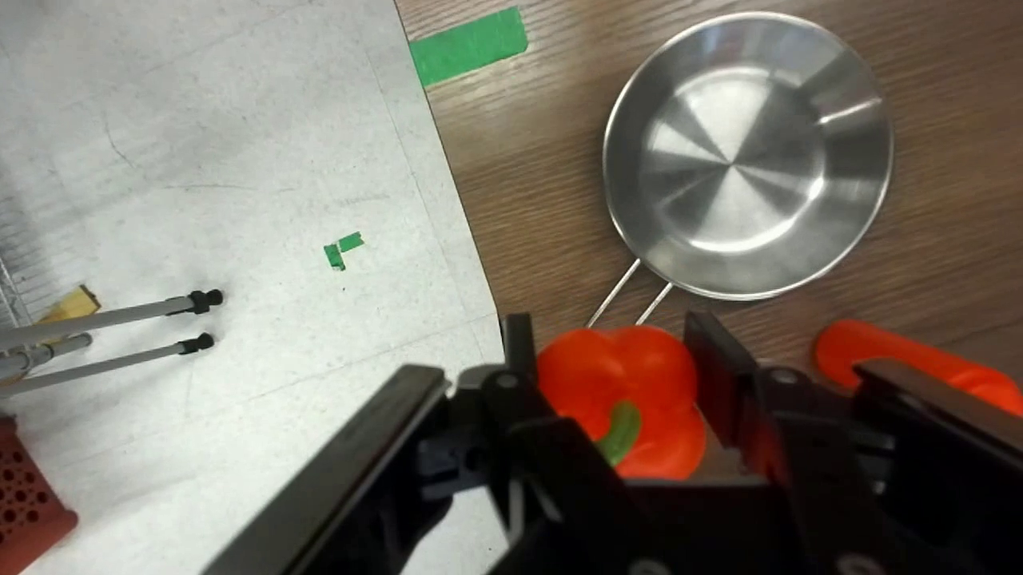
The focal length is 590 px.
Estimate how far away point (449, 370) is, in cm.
105.4
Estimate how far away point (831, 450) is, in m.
0.096
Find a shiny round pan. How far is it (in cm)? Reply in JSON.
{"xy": [751, 140], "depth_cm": 30.5}
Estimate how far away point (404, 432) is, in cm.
10.6
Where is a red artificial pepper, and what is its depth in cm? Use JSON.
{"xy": [616, 374], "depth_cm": 14.8}
